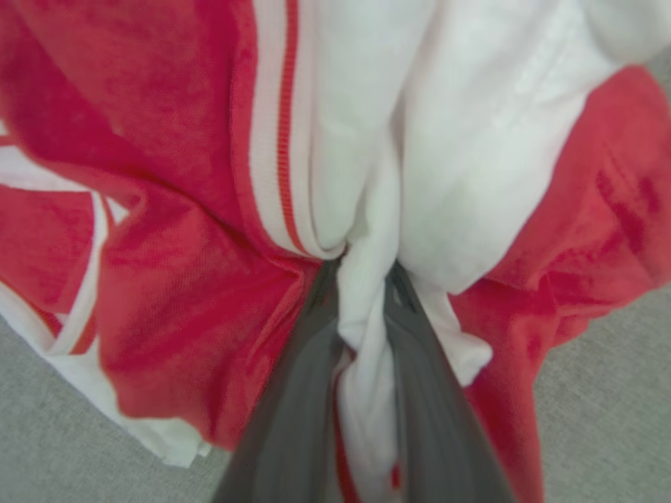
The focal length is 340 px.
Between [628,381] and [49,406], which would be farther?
[49,406]

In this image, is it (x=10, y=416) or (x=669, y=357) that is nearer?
(x=669, y=357)

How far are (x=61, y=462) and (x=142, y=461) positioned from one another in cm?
3.7

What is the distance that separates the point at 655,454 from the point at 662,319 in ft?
0.158

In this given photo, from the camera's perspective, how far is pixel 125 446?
127 millimetres

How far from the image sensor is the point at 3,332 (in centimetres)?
12.7

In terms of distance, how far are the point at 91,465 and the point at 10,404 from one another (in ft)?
0.132

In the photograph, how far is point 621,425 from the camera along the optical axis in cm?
10.6

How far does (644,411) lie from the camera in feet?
0.343

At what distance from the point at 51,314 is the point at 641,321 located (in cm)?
18.9

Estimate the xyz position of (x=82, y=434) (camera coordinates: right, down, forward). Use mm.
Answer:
(-94, 69, 129)

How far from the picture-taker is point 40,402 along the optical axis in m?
0.129

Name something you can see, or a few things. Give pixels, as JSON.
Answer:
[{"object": "garment", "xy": [182, 231]}]

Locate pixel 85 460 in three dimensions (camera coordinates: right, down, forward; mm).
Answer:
(-95, 80, 131)

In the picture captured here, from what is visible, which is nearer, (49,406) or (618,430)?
(618,430)

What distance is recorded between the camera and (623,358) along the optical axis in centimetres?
10.3

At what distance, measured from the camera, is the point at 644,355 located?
10.2cm

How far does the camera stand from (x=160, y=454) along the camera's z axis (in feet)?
0.384
